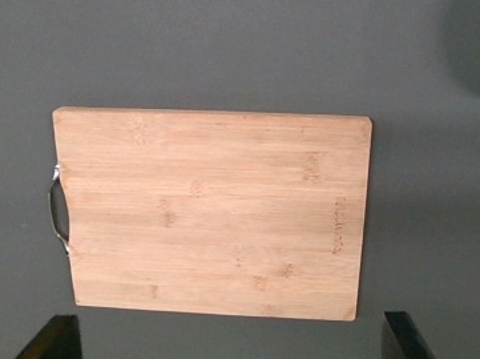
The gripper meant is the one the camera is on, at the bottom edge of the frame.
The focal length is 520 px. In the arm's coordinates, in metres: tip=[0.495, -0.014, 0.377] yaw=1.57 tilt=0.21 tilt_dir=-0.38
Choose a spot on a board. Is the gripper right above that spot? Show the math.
Board: pixel (204, 212)
Where the gripper would land: (284, 108)
Gap right in the picture ≈ -0.088 m
Gap up in the picture ≈ -0.111 m
Picture right, in the arm's axes = (cos(yaw), sin(yaw)) = (cos(1.57), sin(1.57)) = (0.001, 1.000)
Picture up, in the arm's axes = (-sin(yaw), cos(yaw)) = (-1.000, 0.001)
Move = gap right × picture right + gap up × picture up = -0.088 × (0.001, 1.000) + (-0.111) × (-1.000, 0.001) = (0.111, -0.088) m
New position = tip + move = (0.495, -0.014) + (0.111, -0.088) = (0.606, -0.102) m
Distance to move = √(0.111² + (-0.088)²) = 0.142 m
Lined up (within 0.02 m)? 0.142 ≥ 0.02, so no
